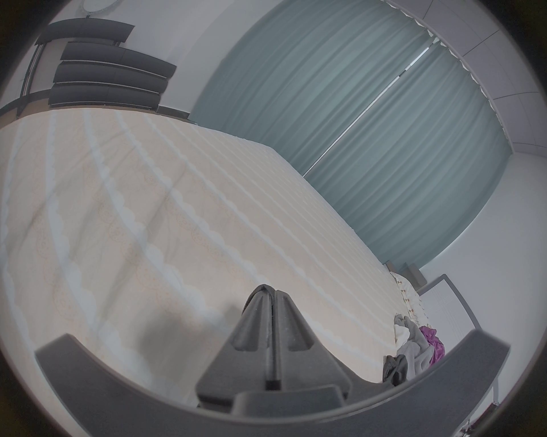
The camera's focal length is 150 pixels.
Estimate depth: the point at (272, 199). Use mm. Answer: 403 millimeters.
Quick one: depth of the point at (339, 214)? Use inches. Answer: 53.0 inches.
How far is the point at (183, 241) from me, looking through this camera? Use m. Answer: 0.153 meters.
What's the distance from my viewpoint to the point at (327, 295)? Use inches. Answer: 10.4 inches.
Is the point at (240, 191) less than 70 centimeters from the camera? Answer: Yes.
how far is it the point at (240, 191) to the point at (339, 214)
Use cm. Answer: 125.3 centimeters.
